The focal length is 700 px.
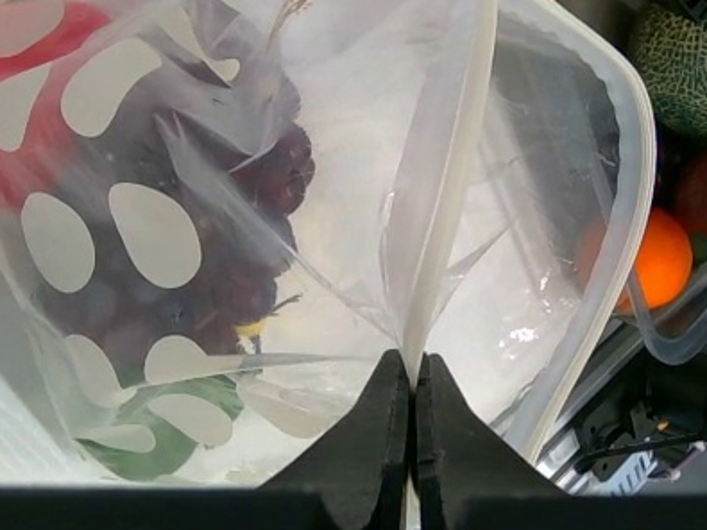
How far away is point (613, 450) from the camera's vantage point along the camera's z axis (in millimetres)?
535

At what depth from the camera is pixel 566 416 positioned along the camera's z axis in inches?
20.24

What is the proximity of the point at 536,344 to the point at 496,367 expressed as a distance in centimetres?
3.7

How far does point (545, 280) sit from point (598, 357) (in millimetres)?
91

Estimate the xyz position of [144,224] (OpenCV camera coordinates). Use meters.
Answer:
(-0.063, -0.012, 0.220)

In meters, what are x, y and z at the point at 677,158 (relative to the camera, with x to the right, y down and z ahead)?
(0.217, -0.072, 0.448)

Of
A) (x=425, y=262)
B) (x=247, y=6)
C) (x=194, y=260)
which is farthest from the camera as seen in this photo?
(x=247, y=6)

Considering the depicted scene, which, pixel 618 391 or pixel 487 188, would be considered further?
pixel 618 391

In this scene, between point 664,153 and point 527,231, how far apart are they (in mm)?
106

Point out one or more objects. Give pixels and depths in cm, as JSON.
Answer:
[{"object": "zip-top bag", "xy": [120, 217], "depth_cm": 22.0}, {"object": "zipper", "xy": [466, 110], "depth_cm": 14.0}]

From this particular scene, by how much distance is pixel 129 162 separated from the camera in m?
0.220

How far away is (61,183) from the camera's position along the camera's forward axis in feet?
0.748

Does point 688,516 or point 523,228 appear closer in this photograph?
point 688,516

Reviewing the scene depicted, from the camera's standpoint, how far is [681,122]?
0.441 m

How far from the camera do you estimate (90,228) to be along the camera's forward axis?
0.224 meters

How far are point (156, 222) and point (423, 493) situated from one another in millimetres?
164

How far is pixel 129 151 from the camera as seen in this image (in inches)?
8.66

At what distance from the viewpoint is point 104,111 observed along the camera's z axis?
22.1 cm
